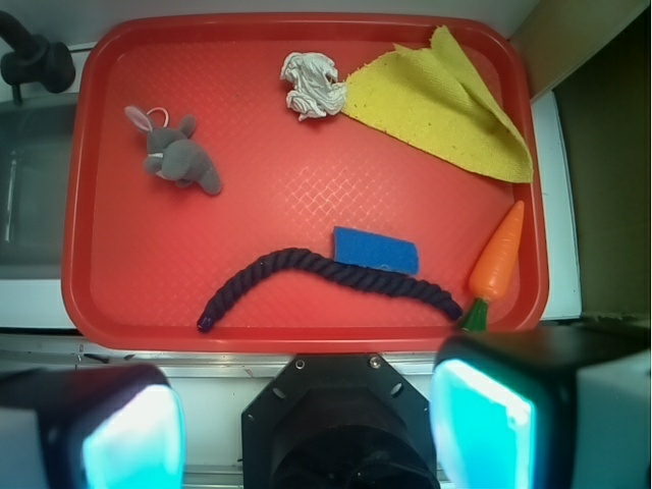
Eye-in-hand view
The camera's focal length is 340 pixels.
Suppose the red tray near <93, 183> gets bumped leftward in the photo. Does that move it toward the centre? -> No
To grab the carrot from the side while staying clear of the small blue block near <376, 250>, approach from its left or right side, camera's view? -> Right
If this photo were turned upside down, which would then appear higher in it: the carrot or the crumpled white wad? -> The carrot
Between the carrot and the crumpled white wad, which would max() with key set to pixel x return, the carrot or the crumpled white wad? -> The carrot
